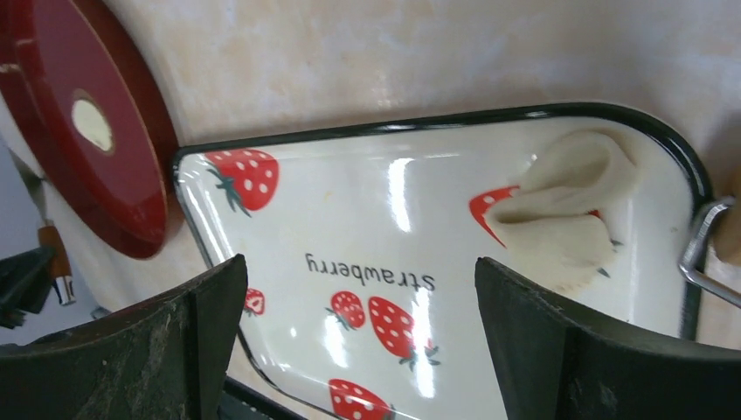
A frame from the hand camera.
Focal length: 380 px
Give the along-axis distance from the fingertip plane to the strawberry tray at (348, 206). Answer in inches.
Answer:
About 3.2 in.
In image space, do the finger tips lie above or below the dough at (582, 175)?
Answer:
Below.
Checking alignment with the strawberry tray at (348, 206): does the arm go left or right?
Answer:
Left.
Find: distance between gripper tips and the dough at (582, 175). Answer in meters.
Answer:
About 0.097 m.
